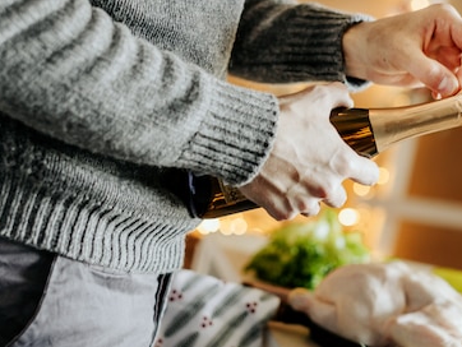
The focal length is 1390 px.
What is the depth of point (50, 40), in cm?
92.5
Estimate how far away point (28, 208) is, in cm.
100.1
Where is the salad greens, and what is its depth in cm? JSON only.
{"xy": [306, 251], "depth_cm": 154.6}
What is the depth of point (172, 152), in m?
0.967
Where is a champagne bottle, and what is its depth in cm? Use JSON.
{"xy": [372, 137], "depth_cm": 107.8}
